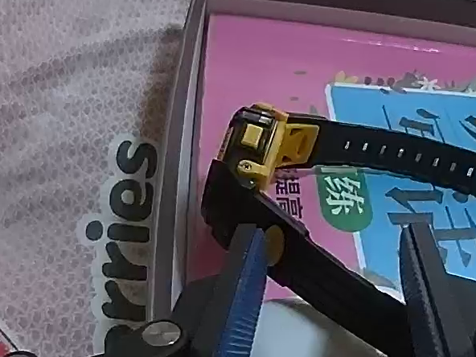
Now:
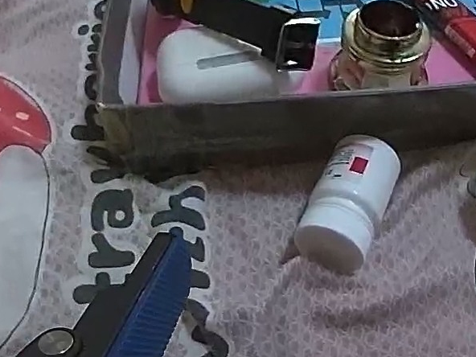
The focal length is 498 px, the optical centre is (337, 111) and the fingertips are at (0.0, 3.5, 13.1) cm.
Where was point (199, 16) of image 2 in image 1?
[288, 276]
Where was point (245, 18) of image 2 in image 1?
[363, 305]
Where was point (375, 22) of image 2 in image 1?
out of view
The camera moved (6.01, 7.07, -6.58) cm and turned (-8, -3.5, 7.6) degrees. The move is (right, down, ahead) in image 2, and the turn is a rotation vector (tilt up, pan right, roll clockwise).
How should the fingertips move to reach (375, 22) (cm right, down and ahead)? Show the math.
Match in image 1: out of view, so can't triangulate
Depth ≈ 19.3 cm
Right of the camera = (x - centre x) · depth / focal length = (375 - 337) · 19.3 / 498 = 1.5 cm
Down from the camera = (y - centre y) · depth / focal length = (22 - 111) · 19.3 / 498 = -3.4 cm
Offset = (right, down, depth) - fingertips = (1.5, -3.4, 19.3) - (0.0, 3.5, 13.1) = (1.5, -6.9, 6.2) cm
Is that point where the fingertips would close? no
